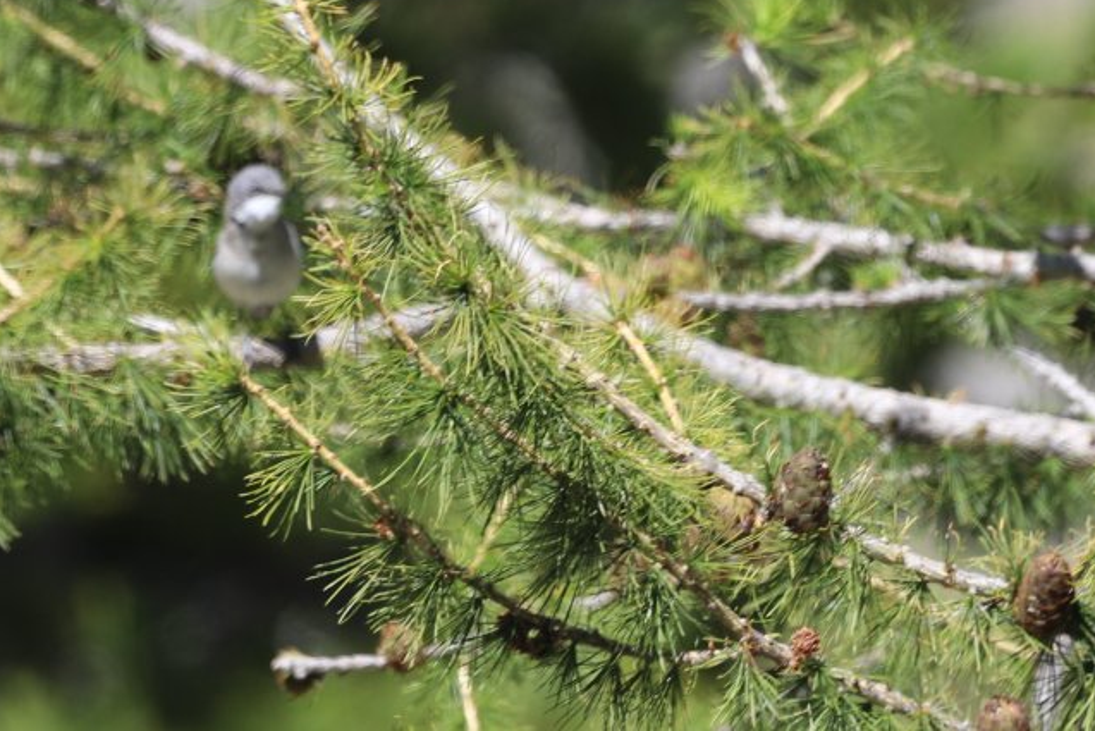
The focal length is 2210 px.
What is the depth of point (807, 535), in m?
0.80
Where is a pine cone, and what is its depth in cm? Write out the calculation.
Pixel: (1046, 595)
Edge pixels: (1040, 638), (1052, 552)
Apparent size = √((1052 - 1040)² + (638 - 552)²) = 87 px
True size ≈ 3.1 cm
Depth = focal length × true size / apparent size = 2210 × 3.1 / 87 = 78.7 cm
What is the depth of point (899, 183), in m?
1.17
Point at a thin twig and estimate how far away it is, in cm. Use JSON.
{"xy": [162, 31], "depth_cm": 121.1}
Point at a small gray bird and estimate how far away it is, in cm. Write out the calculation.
Pixel: (256, 243)
Edge pixels: (255, 164), (260, 315)
Apparent size = √((260 - 255)² + (315 - 164)²) = 151 px
True size ≈ 7.5 cm
Depth = focal length × true size / apparent size = 2210 × 7.5 / 151 = 109.8 cm
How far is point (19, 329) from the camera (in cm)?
97.5
